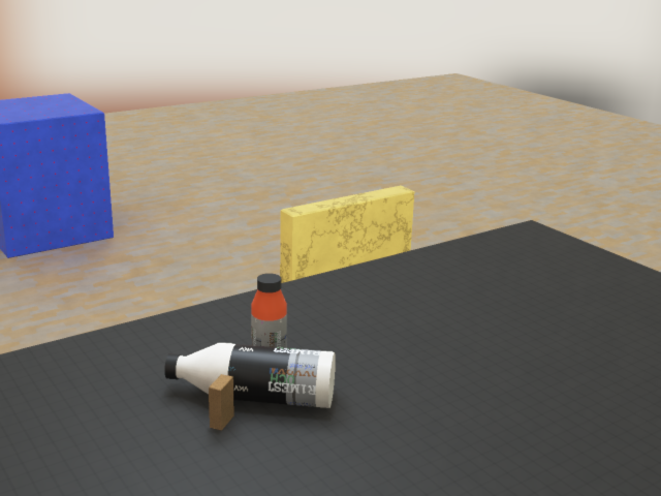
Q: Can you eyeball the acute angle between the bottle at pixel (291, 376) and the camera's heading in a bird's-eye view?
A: 84 degrees
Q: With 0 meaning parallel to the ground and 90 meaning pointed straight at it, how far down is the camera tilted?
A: 22 degrees
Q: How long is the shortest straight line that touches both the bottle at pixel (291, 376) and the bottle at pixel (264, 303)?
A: 3.1 cm
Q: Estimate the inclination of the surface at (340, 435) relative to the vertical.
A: 90 degrees
